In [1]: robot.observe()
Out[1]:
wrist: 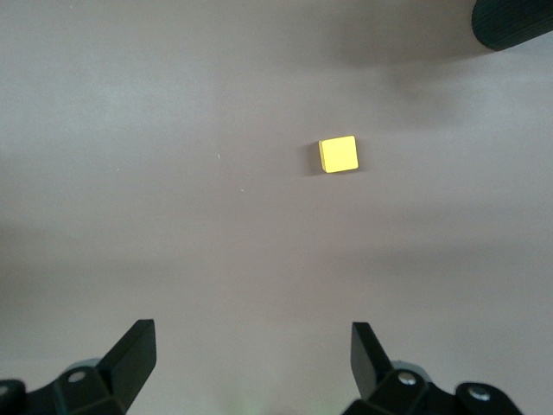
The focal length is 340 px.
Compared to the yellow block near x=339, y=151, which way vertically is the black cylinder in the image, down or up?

up

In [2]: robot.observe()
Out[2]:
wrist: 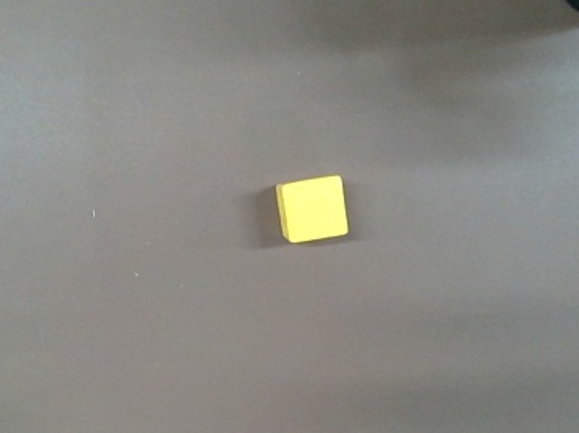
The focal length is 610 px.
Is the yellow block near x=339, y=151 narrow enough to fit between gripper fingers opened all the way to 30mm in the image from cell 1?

no

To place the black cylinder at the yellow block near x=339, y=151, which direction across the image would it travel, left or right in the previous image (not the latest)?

left

